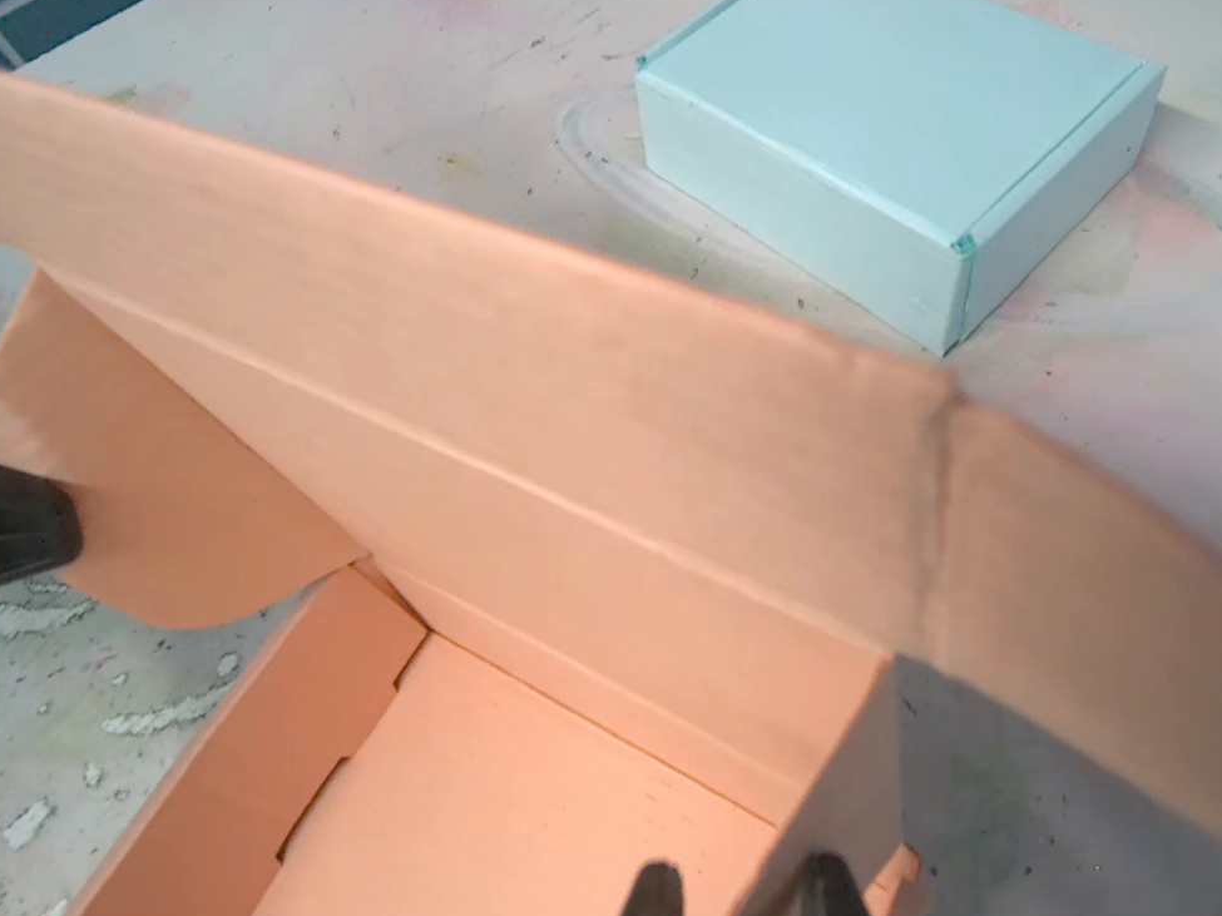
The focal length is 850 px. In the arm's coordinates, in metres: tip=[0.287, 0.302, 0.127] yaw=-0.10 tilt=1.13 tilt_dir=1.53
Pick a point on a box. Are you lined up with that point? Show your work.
Box: pixel (871, 113)
Where the gripper would land if it went straight down: (719, 902)
Error right in the picture ≈ 0.043 m
Error up in the picture ≈ 0.230 m
Picture right, in the arm's axes = (cos(yaw), sin(yaw)) = (cos(-0.10), sin(-0.10)) = (0.995, -0.100)
Picture up, in the arm's axes = (-sin(yaw), cos(yaw)) = (0.100, 0.995)
Move = error right · picture right + error up · picture up = 0.043 · (0.995, -0.100) + 0.230 · (0.100, 0.995) = (0.066, 0.225) m
Goal = tip + move = (0.287, 0.302) + (0.066, 0.225) = (0.353, 0.527) m
Distance to move = √(0.066² + 0.225²) = 0.234 m
Lined up (within 0.02 m)? 0.234 ≥ 0.02, so no
